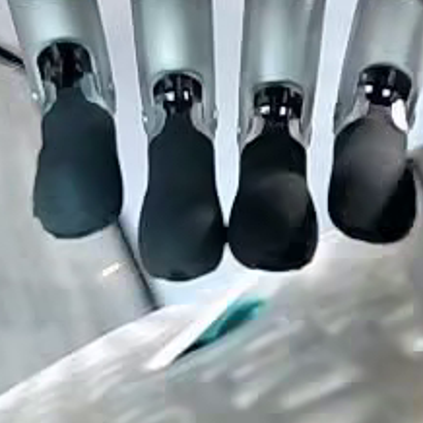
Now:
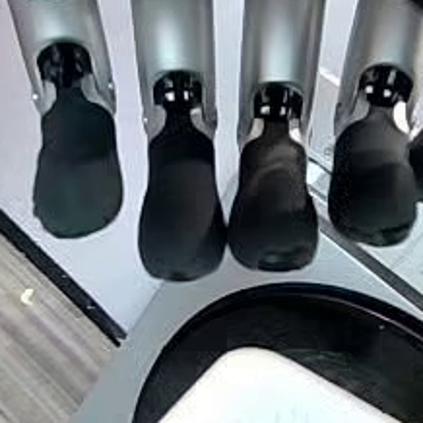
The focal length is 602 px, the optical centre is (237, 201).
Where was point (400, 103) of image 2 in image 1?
on the gripper
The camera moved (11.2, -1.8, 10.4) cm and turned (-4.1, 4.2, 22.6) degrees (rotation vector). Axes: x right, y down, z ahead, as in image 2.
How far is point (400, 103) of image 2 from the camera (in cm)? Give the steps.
In image 1: it moves with the camera, so can't triangulate
Depth ≈ 11.7 cm
